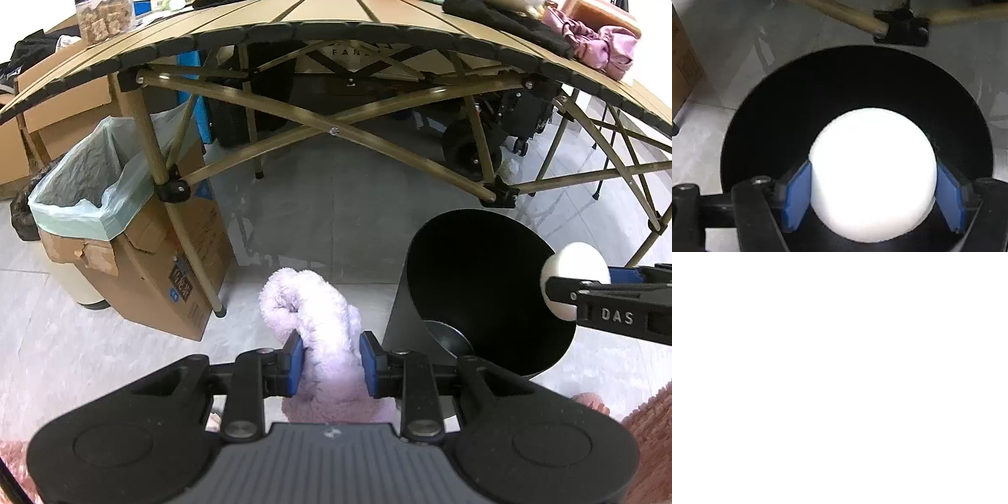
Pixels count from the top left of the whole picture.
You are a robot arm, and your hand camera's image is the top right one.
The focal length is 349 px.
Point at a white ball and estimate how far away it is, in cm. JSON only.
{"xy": [873, 174], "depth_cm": 11.9}
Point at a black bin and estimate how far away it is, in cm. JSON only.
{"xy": [856, 82], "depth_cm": 35.4}
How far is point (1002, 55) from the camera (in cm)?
69.7
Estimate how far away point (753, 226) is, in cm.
7.1
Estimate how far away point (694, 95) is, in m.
0.632
